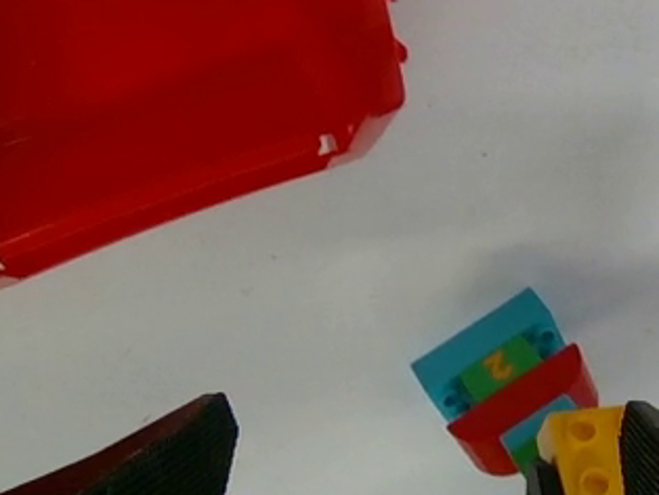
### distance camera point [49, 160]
The camera sees point [49, 160] at a depth of 237 mm.

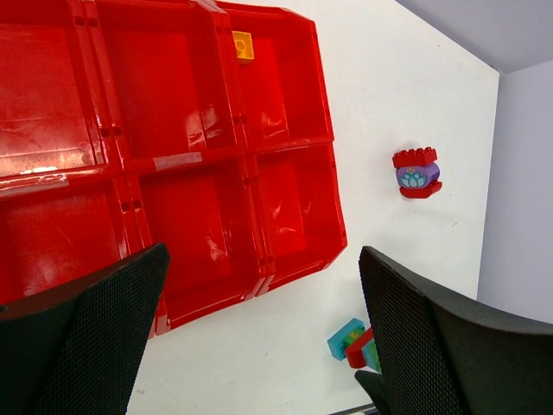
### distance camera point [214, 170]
The camera sees point [214, 170] at a depth of 401 mm.

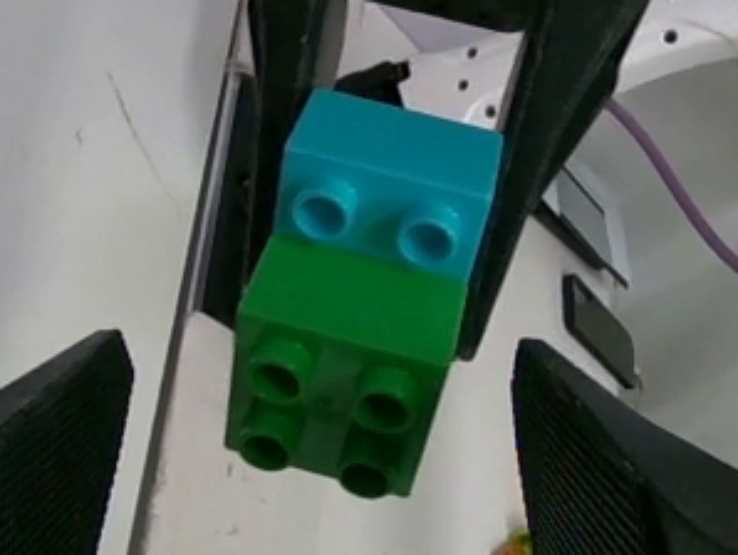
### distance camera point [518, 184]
The camera sees point [518, 184] at a depth of 158 mm.

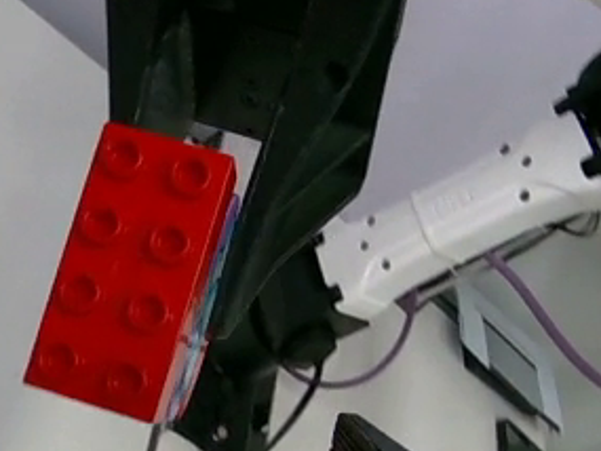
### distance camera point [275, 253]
The camera sees point [275, 253] at a depth of 254 mm.

